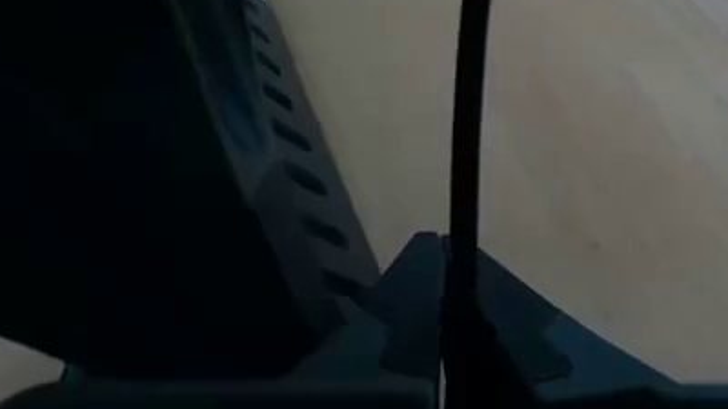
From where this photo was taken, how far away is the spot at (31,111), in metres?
0.062 m
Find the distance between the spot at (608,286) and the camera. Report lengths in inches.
6.2 in
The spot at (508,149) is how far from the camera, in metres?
0.181 m
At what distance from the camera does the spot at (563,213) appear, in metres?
0.168 m
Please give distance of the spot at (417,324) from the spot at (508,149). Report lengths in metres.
0.120 m
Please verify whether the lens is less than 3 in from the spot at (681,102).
nope
